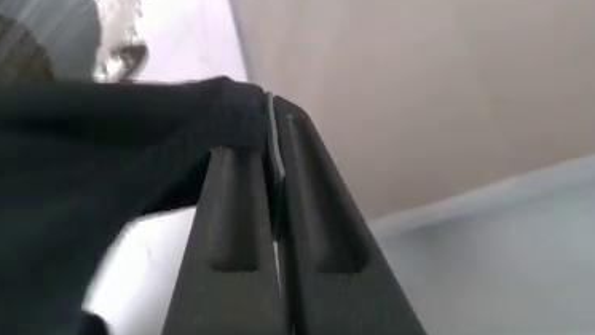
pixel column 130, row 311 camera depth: 0.969 m
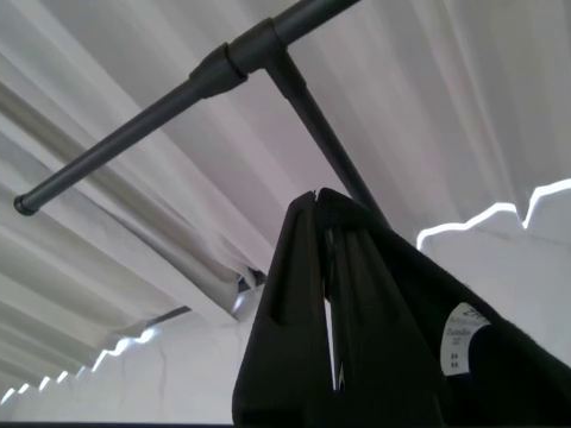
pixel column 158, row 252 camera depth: 1.515 m
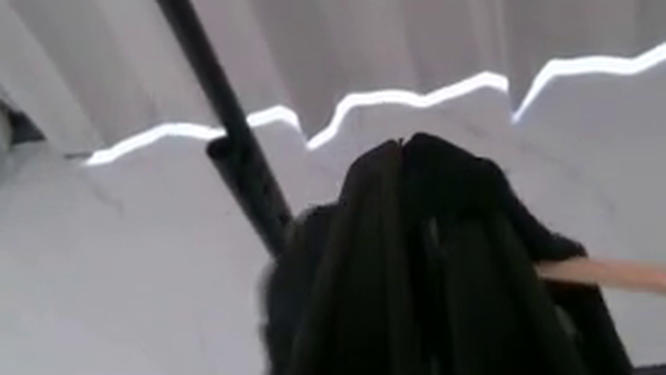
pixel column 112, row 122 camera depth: 1.650 m
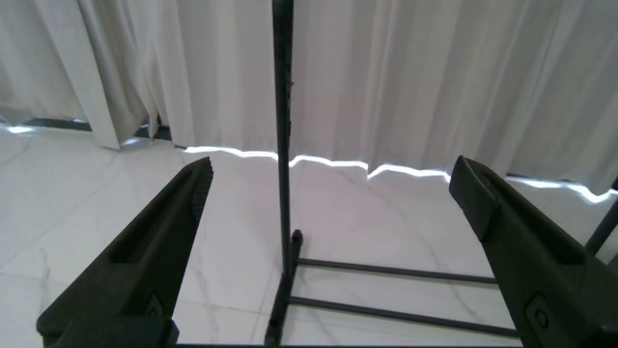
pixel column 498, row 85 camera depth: 1.177 m
